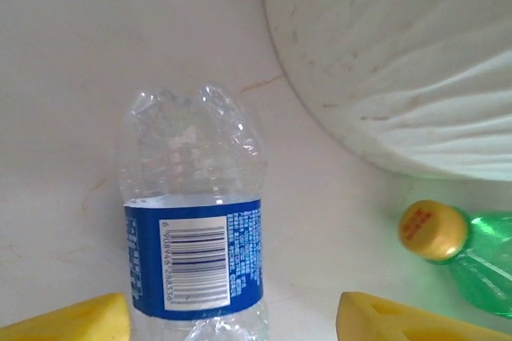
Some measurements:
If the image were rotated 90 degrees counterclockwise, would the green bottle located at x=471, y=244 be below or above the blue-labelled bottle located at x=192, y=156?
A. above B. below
A.
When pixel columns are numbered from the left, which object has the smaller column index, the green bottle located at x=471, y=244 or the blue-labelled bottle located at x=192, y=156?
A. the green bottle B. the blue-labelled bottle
B.
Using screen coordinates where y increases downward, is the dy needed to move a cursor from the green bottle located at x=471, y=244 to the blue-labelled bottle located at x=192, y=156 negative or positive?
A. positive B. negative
B.
